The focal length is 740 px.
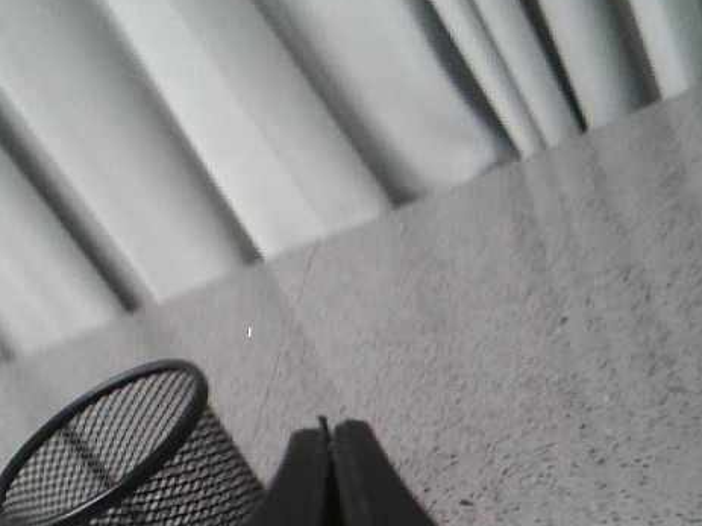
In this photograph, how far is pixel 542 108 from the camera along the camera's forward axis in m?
0.608

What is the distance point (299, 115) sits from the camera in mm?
620

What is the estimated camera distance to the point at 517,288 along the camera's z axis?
424 mm

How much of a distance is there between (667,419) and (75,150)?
53.4cm

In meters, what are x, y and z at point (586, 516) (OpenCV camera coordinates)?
(0.083, 0.090, 0.264)

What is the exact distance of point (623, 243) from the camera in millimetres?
415

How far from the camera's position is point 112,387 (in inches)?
12.34

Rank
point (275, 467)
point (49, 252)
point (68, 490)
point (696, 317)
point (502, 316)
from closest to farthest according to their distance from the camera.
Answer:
point (68, 490) → point (696, 317) → point (275, 467) → point (502, 316) → point (49, 252)

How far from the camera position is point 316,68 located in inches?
25.06

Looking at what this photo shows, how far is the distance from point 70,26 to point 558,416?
510mm

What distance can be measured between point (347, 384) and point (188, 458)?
0.568 ft

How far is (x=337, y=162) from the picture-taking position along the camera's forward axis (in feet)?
2.090

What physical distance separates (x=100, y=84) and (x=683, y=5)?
46.6 cm

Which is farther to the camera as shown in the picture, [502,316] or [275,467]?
[502,316]

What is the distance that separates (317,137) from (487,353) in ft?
1.006

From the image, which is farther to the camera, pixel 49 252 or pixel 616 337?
pixel 49 252

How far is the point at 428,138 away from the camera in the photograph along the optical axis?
651mm

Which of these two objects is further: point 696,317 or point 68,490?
point 696,317

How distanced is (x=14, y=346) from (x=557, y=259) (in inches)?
23.47

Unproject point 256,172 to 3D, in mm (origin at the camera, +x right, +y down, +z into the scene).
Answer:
(-81, -79, 643)

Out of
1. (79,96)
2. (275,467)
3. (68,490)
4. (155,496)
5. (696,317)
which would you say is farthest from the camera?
(79,96)

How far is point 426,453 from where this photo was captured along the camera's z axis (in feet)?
1.093

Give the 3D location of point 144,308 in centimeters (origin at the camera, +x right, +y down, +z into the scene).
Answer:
(-19.8, 4.4, 71.0)
